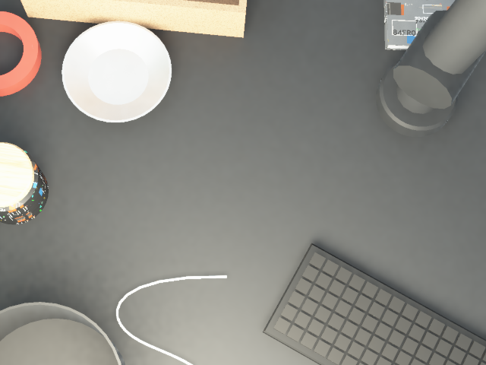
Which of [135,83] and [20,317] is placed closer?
[20,317]

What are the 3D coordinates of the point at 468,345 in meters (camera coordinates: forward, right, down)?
(1.083, 0.283, 0.205)

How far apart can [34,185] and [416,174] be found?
0.499 meters

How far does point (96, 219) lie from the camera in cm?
112.4

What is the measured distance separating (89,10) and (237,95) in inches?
9.00

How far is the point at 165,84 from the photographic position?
1.155m

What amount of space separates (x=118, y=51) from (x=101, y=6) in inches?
2.68

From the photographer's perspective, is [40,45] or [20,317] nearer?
[20,317]

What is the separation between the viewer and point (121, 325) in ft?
3.564

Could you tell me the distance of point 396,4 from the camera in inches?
47.51

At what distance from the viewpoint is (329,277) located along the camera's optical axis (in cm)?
109.9

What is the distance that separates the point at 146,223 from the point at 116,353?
0.692ft

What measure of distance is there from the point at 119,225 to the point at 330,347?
312mm

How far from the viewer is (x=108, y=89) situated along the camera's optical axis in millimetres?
1169

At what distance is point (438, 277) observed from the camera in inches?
44.16

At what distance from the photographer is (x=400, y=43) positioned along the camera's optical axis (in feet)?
3.908

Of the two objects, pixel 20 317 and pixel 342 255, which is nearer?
pixel 20 317

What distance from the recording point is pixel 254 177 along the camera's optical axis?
114.8 cm

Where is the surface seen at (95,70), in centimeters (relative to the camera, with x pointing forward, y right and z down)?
(117.5, -20.1, -15.3)

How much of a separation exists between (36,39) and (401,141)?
1.681 ft

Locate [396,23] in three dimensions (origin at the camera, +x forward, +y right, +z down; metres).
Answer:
(1.199, 0.213, -0.220)
